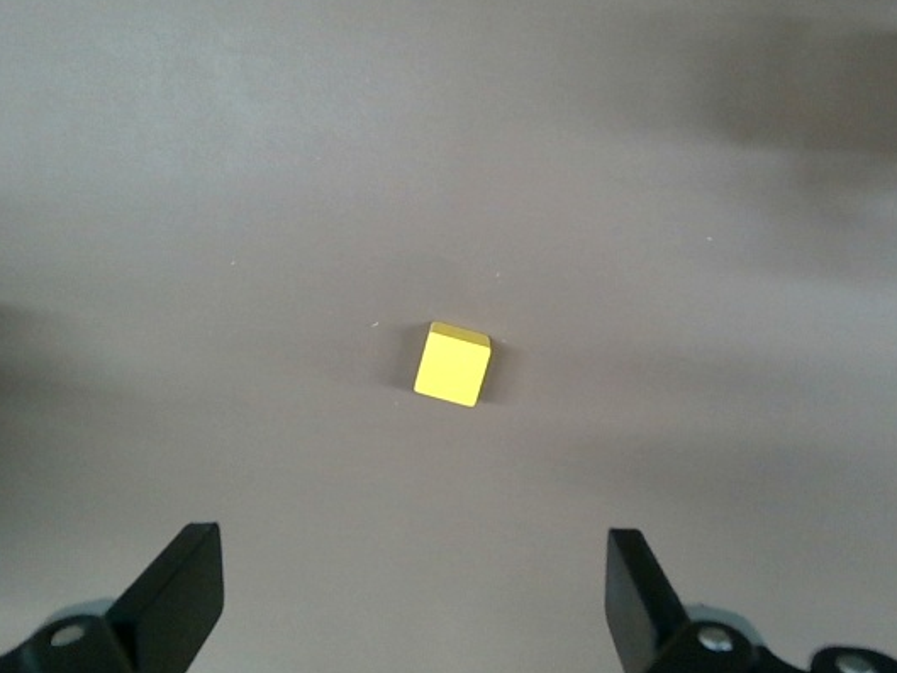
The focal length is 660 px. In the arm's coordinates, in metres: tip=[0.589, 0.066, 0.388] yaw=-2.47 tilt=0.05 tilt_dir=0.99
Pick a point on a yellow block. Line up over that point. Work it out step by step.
Yellow block: pixel (456, 353)
Going straight down, the gripper lands at: (469, 315)
Offset right in the image ≈ -0.009 m
Offset up in the image ≈ -0.022 m
Image right, in the arm's axes = (cos(yaw), sin(yaw)) = (cos(-2.47), sin(-2.47)) = (-0.783, -0.622)
Image up, in the arm's axes = (-sin(yaw), cos(yaw)) = (0.622, -0.783)
Move = offset right · image right + offset up · image up = -0.009 · (-0.783, -0.622) + (-0.022) · (0.622, -0.783) = (-0.007, 0.023) m
Target = tip + move = (0.589, 0.066) + (-0.007, 0.023) = (0.582, 0.089) m
Length of the move = √((-0.007)² + 0.023²) = 0.024 m
Lined up before the move (within 0.02 m)? 0.024 ≥ 0.02, so no
